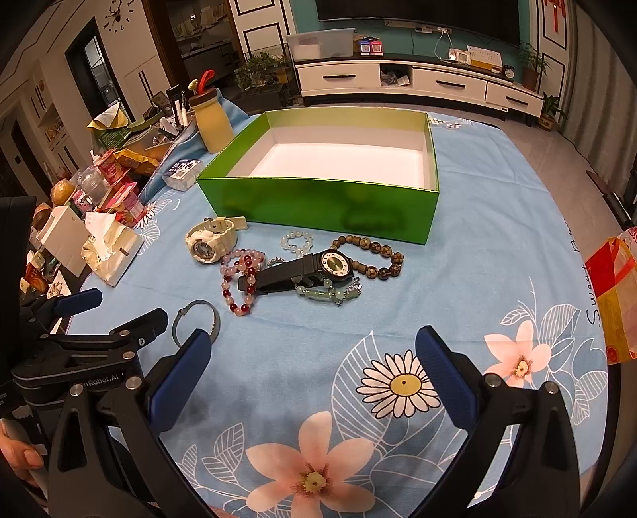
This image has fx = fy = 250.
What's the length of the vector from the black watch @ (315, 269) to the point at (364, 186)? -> approx. 8.8 cm
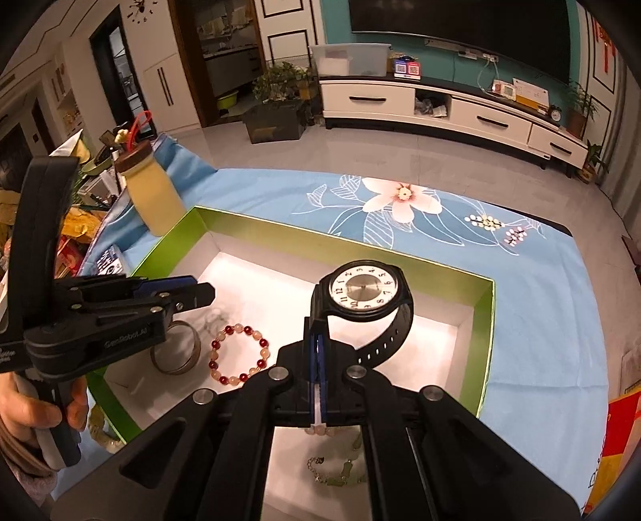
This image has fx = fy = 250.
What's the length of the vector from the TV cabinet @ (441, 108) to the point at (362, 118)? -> approx. 54.8 cm
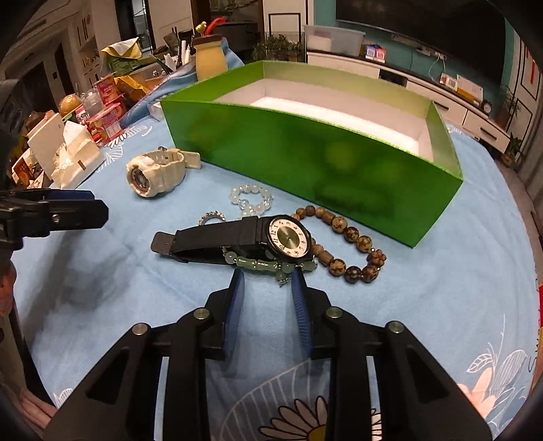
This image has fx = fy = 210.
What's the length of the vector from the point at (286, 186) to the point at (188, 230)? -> approx. 8.8 cm
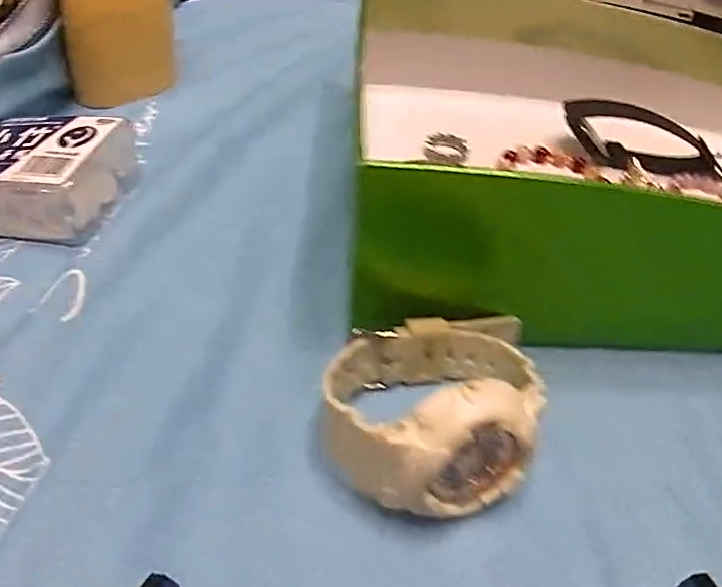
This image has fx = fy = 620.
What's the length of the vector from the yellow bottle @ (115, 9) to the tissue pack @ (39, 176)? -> approx. 13.5 cm
